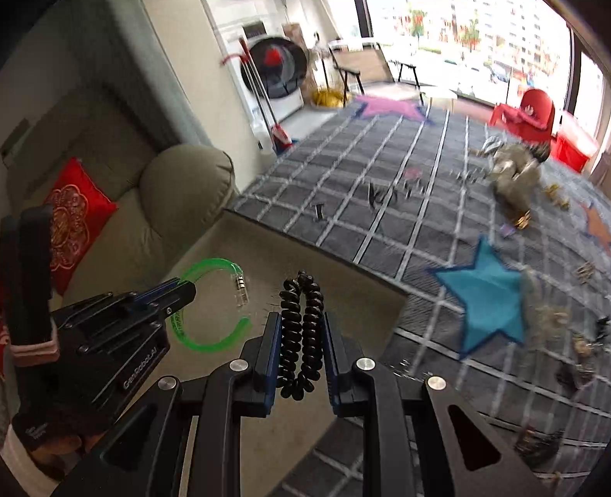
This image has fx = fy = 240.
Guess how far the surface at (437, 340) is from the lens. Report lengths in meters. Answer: Along the camera's viewing axis, the surface at (437, 340) is 0.160 m out.
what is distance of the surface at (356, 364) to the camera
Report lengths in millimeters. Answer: The camera is separated from the surface at (356, 364) by 73 mm.
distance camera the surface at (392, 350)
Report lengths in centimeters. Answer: The distance between the lens and the surface at (392, 350) is 16.5 cm.
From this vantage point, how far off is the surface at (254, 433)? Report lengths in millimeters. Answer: Measured from the camera, the surface at (254, 433) is 141 mm away.
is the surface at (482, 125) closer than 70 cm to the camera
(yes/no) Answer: Yes
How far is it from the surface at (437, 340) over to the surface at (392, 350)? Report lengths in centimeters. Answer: Measured in 3D, the distance from the surface at (437, 340) to the surface at (392, 350) is 3.9 cm.
